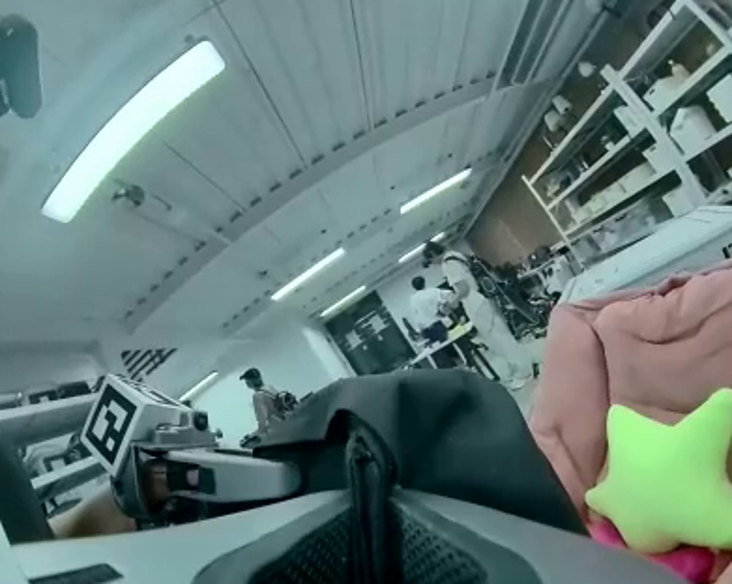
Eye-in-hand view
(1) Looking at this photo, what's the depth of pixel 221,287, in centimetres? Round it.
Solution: About 370 centimetres from the camera.
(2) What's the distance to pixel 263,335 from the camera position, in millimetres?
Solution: Close to 4644 millimetres.
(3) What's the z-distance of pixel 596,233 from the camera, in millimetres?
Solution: 2960 millimetres from the camera.
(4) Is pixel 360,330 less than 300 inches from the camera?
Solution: yes
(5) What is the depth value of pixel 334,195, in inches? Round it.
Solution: Estimated at 140 inches.
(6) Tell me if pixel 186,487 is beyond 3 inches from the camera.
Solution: yes
